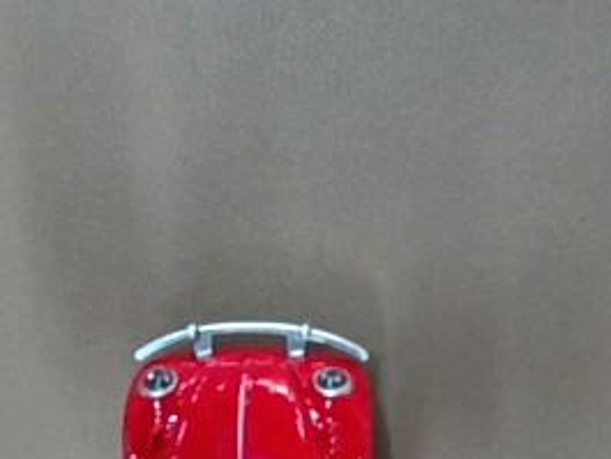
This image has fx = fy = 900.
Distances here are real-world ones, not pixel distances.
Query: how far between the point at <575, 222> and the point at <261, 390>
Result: 6.7 cm.
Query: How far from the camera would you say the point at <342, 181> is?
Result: 16.9 cm.
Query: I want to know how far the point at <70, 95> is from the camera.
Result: 17.2 cm.
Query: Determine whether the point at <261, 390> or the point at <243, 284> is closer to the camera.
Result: The point at <261, 390>.
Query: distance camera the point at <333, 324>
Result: 17.0 cm.
